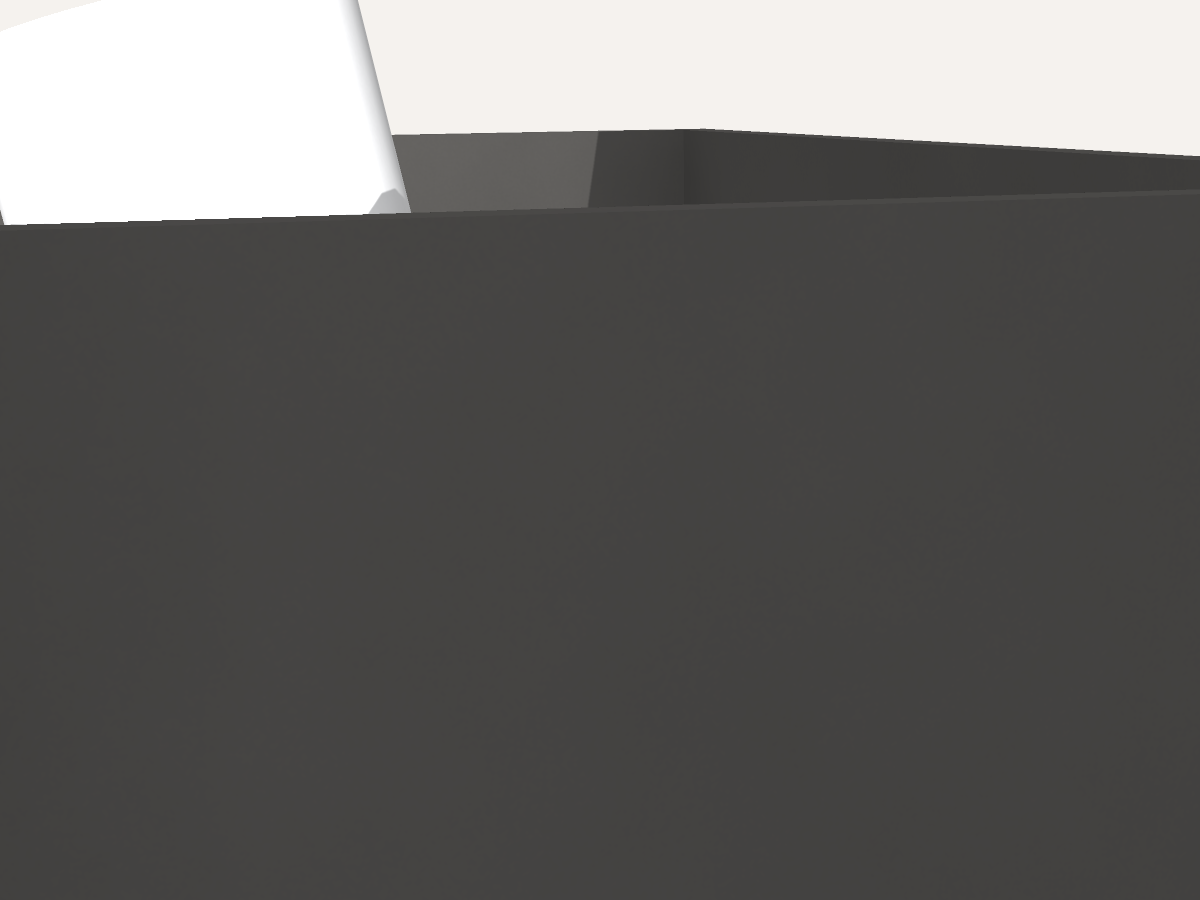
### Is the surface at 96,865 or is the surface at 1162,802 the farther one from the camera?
the surface at 1162,802

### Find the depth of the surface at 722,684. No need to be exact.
about 26 centimetres

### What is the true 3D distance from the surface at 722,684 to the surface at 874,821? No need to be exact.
about 3 centimetres

